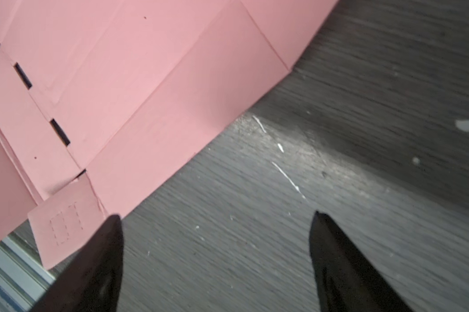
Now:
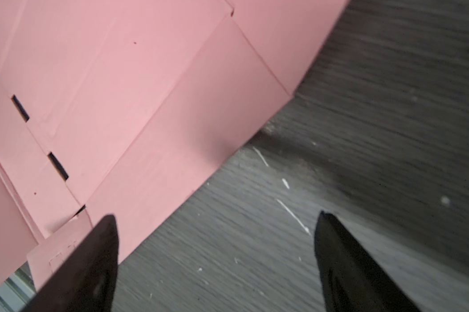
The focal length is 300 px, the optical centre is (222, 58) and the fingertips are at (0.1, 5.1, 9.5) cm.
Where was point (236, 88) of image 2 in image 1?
[241, 61]
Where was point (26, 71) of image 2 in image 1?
[31, 41]
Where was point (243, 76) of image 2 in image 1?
[247, 51]
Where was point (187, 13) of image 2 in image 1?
out of view
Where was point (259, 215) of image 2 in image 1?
[255, 176]
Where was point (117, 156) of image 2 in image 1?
[124, 122]
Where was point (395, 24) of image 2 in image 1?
[383, 9]
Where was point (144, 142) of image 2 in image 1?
[150, 109]
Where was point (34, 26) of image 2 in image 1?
out of view
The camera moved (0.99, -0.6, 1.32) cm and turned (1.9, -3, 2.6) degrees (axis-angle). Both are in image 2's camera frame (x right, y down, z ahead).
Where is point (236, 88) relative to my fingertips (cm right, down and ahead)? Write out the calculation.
Match in image 1: (241, 61)
Lens distortion: small
Without the rotation = (241, 61) rotated by (-1.9, 3, -2.6) degrees = (257, 70)
Disparity in x = 257 - 236 = 21 px
Pixels from centre = 257 - 222 = 35 px
Depth = (focal length · move right - pixels from centre · move ahead) / disparity = (300 · 0.99 - 35 · 1.32) / 21 = (297 - 46.2) / 21 = 250.8 / 21 = 11.9 cm
Right of the camera = (x - centre x) · depth / focal length = (236 - 222) · 11.9 / 300 = 0.6 cm
Down from the camera = (y - centre y) · depth / focal length = (88 - 58) · 11.9 / 300 = 1.2 cm
From the fingertips = (right, down, depth) - fingertips = (0.6, 1.2, 11.9) - (0.1, 5.1, 9.5) = (0.5, -3.9, 2.4) cm
Would closing now pinch that exact spot? no
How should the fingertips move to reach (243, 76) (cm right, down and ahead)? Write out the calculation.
Match in image 1: (247, 51)
Lens distortion: small
Without the rotation = (247, 51) rotated by (-1.9, 3, -2.6) degrees = (263, 59)
Disparity in x = 263 - 243 = 20 px
Pixels from centre = 263 - 222 = 41 px
Depth = (focal length · move right - pixels from centre · move ahead) / disparity = (300 · 0.99 - 41 · 1.32) / 20 = (297 - 54.12) / 20 = 242.88 / 20 = 12.1 cm
Right of the camera = (x - centre x) · depth / focal length = (243 - 222) · 12.1 / 300 = 0.8 cm
Down from the camera = (y - centre y) · depth / focal length = (76 - 58) · 12.1 / 300 = 0.7 cm
From the fingertips = (right, down, depth) - fingertips = (0.8, 0.7, 12.1) - (0.1, 5.1, 9.5) = (0.7, -4.4, 2.6) cm
Would closing now pinch that exact spot? no
